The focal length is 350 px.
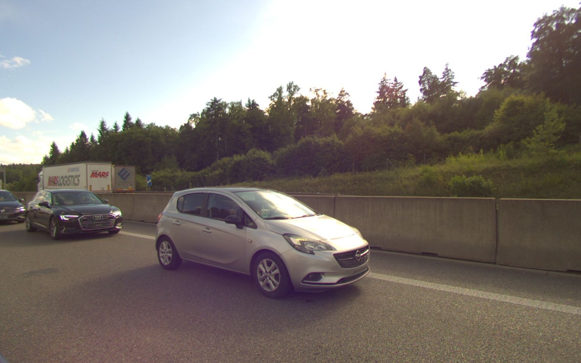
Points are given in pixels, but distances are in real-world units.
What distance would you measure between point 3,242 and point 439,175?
27.7 metres

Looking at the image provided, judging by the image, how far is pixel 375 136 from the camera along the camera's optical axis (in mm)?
41549

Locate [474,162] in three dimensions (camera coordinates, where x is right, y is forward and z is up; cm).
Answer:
(1532, 3042, 156)

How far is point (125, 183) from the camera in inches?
1554

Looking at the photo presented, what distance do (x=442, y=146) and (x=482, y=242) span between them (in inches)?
1296

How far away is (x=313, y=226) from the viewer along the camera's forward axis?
481cm

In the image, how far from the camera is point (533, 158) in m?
29.4

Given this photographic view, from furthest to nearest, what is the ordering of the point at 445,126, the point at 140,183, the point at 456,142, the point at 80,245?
the point at 445,126
the point at 140,183
the point at 456,142
the point at 80,245

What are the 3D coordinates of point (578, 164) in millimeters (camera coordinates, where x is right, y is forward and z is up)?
(19109, 24536, 1084)

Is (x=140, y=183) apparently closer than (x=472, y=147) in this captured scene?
No

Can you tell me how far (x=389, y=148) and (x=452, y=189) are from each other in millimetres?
13592

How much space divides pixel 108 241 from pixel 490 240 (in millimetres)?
9502

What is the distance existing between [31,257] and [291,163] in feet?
128

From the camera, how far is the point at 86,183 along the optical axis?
34548mm

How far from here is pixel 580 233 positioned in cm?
595

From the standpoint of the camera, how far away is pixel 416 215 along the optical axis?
7633 mm

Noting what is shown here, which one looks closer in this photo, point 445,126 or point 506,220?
point 506,220

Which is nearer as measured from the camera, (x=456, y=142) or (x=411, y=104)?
(x=456, y=142)

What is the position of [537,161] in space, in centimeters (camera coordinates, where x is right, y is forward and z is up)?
(1749, 2599, 137)

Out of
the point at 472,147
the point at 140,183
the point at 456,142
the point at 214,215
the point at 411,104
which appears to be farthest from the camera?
the point at 411,104

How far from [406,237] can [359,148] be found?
3466cm

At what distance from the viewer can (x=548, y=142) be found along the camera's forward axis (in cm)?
2566

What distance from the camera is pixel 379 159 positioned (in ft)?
131
